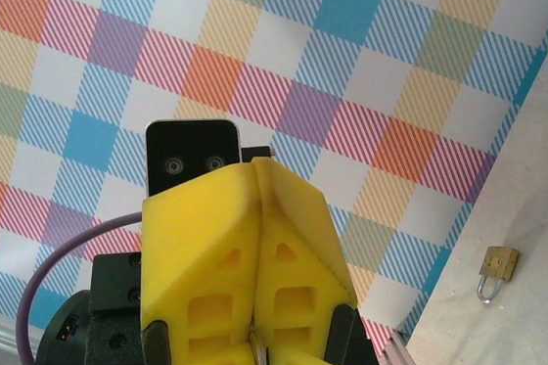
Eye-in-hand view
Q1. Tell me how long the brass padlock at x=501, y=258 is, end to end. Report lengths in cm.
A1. about 7.5cm

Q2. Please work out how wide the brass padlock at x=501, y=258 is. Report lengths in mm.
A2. about 38mm

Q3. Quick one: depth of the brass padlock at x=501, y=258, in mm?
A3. about 465mm

